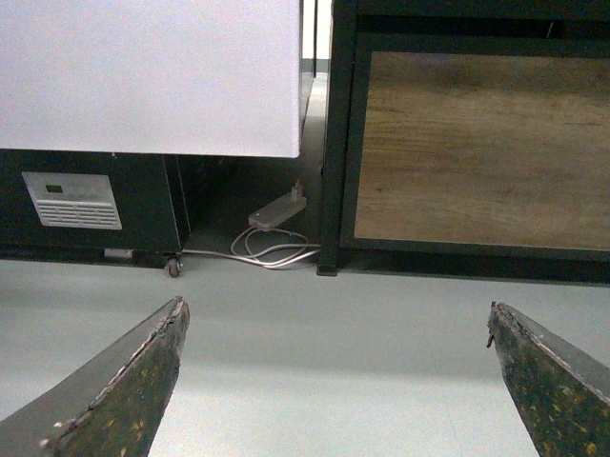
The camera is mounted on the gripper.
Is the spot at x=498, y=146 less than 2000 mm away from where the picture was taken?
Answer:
yep
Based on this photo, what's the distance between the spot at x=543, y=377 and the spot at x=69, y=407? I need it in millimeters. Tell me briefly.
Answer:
Roughly 91 mm.
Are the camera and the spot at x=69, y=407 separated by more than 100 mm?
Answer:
nope
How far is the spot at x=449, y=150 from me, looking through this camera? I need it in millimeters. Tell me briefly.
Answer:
About 826 mm.
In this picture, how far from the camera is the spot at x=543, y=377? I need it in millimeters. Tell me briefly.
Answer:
Looks like 80 mm.
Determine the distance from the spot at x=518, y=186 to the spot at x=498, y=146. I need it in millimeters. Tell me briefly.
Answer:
Somewhere around 115 mm.
